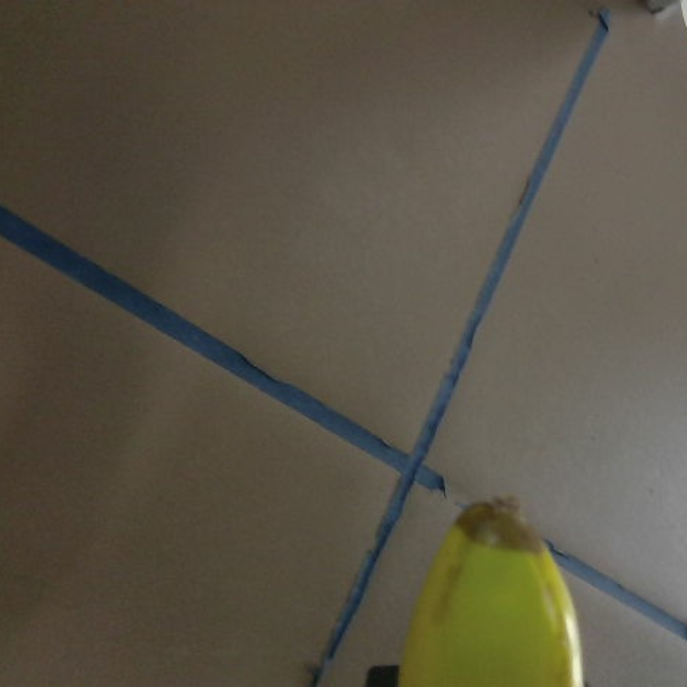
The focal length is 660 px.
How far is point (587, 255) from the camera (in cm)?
44.9
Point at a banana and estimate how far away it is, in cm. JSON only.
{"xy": [493, 621], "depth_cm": 23.4}
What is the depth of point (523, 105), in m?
0.414
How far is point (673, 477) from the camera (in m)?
0.504
